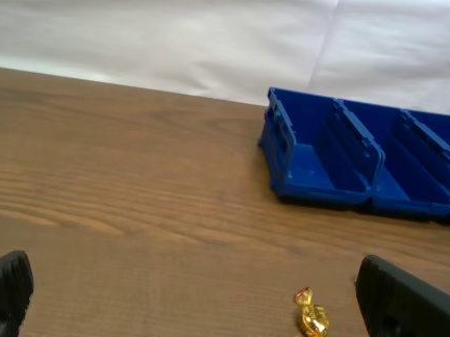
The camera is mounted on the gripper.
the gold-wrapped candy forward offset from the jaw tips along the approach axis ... 109mm
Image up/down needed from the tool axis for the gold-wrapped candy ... down
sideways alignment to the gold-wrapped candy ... 89mm to the right
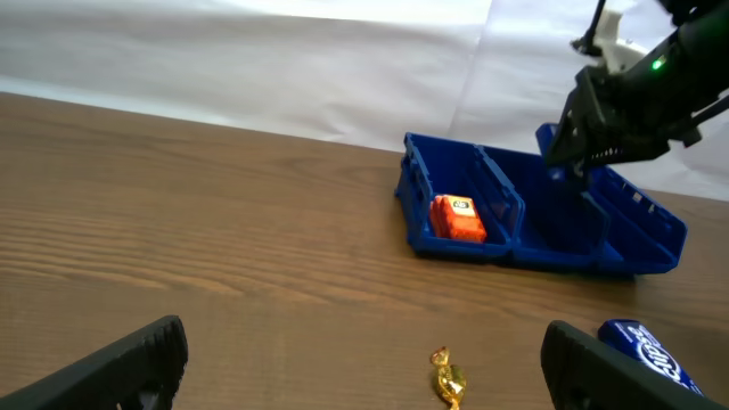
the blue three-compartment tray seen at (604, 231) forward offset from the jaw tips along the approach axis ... 281mm
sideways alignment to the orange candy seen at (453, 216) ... 86mm to the right
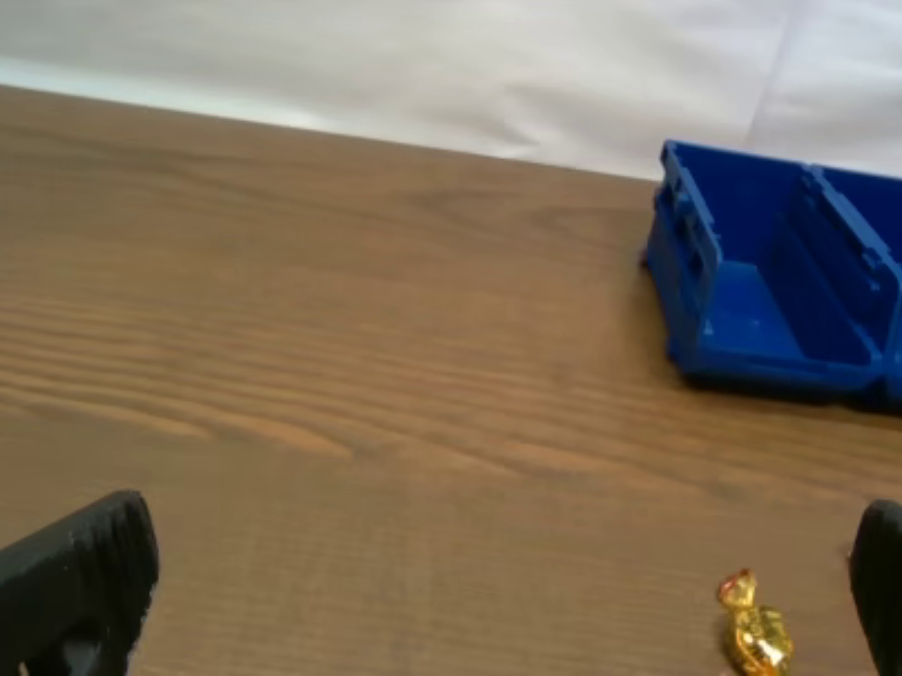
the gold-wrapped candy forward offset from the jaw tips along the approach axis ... 109mm
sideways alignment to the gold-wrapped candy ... 89mm to the right
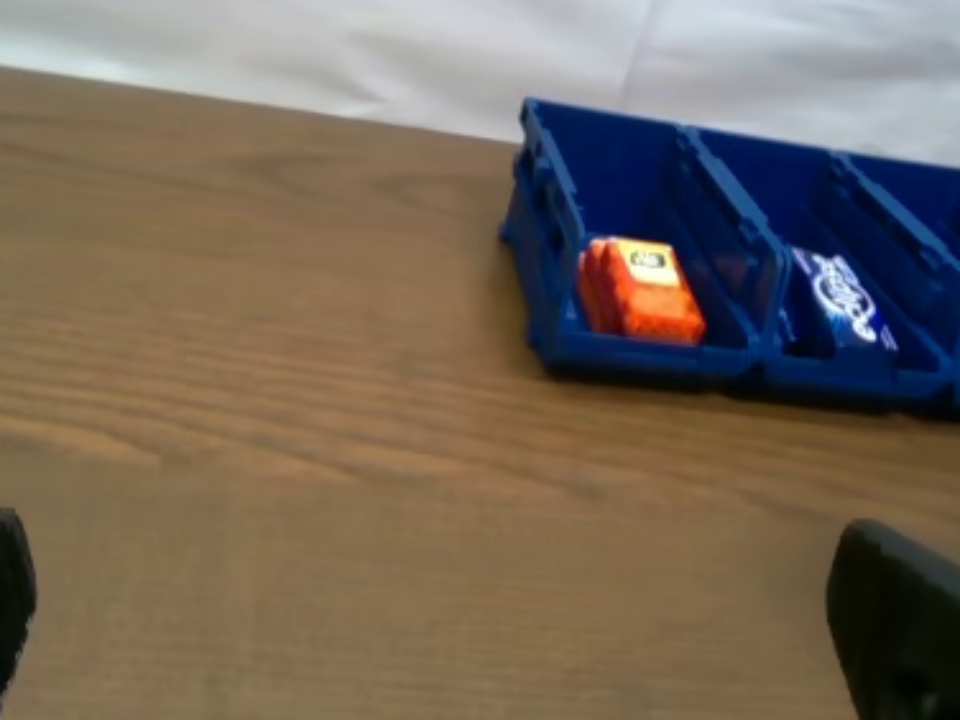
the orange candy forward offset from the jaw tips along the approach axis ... 275mm
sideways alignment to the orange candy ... 88mm to the right
